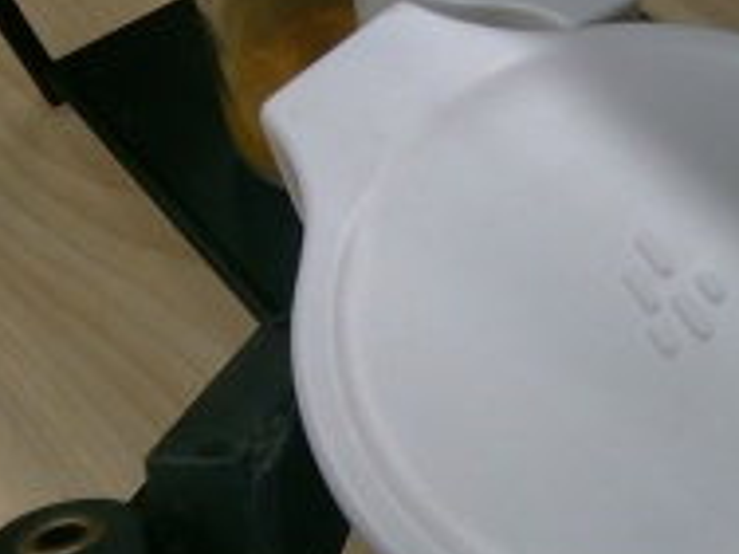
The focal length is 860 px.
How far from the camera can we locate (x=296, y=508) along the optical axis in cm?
7.7

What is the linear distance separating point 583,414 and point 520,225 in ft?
0.046

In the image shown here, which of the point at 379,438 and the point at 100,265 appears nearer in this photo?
the point at 379,438

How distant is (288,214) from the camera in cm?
31.1

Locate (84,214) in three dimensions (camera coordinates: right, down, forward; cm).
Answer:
(-10.2, -2.3, 34.0)

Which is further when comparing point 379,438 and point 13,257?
point 13,257

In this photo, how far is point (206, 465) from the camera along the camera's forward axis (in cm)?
7.0

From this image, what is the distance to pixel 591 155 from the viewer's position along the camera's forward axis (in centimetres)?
5.9

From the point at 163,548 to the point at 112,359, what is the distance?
24.1 cm

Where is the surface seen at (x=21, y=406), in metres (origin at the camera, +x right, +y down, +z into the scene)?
(-0.109, 0.042, 0.299)

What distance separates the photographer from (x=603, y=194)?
0.188ft

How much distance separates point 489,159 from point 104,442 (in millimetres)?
252

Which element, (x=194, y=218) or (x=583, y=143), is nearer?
(x=583, y=143)

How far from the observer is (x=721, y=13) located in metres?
0.359

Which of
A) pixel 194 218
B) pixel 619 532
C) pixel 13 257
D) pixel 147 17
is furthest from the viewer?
pixel 147 17

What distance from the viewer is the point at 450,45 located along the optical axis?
0.214 feet

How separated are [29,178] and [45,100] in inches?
1.61

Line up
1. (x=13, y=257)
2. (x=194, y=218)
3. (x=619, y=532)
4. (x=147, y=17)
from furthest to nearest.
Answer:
1. (x=147, y=17)
2. (x=13, y=257)
3. (x=194, y=218)
4. (x=619, y=532)

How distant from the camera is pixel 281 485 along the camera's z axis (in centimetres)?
7.3

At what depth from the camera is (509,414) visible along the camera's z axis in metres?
0.052

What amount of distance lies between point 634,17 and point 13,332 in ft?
0.778

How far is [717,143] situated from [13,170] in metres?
0.340

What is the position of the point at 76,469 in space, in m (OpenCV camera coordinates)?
(-0.088, 0.060, 0.284)
